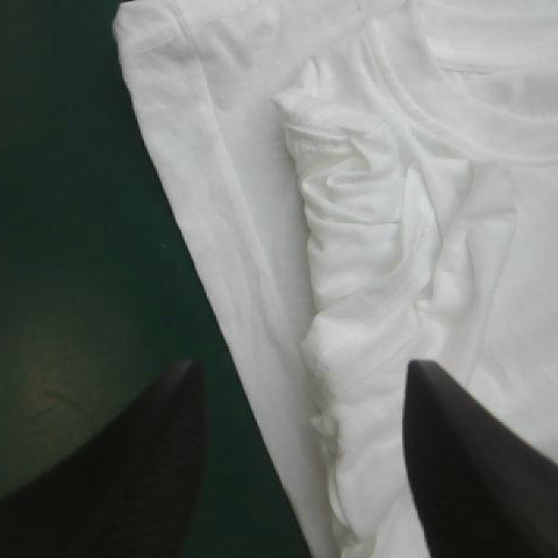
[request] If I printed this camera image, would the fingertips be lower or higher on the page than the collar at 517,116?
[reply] lower
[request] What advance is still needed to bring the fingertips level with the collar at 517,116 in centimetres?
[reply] 16.7
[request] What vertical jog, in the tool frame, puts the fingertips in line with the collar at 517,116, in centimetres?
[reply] up: 3.5
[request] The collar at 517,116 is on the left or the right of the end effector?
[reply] right
